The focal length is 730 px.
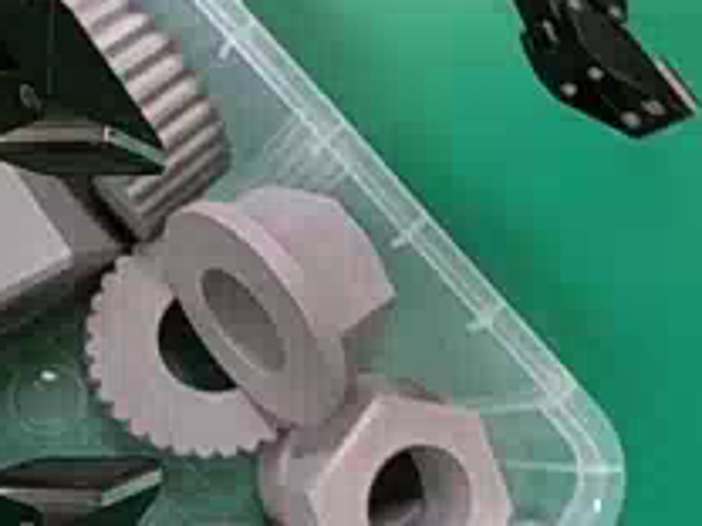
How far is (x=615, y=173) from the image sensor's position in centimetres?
51.8

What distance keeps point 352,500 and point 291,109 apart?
0.157m

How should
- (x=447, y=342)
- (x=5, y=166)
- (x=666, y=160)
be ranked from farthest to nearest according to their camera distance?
(x=666, y=160)
(x=447, y=342)
(x=5, y=166)

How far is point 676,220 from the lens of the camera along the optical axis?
0.532 meters

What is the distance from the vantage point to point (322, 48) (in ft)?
1.498

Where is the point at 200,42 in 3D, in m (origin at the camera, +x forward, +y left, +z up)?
(0.296, 0.055, 0.084)

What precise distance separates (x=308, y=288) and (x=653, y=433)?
33.7 cm

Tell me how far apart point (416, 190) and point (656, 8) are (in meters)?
0.277

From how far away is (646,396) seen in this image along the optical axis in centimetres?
49.0

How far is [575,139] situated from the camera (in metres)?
0.510

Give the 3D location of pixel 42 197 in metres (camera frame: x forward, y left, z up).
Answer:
(0.297, 0.114, 0.024)

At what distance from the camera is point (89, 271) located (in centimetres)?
33.2

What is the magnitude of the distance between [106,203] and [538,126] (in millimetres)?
291

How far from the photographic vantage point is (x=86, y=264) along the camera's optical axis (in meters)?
0.313

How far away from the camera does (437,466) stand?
340 millimetres

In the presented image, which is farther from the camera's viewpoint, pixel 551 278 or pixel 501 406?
pixel 551 278

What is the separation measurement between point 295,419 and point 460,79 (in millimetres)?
274

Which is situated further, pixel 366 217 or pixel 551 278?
pixel 551 278

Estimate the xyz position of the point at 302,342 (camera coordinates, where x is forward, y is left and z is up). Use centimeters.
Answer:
(27.2, 1.7, -2.9)

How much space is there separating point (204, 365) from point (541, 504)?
7.12 inches

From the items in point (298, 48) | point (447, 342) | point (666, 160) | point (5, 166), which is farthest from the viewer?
point (666, 160)

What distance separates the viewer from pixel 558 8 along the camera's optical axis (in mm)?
215

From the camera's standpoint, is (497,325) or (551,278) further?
(551,278)
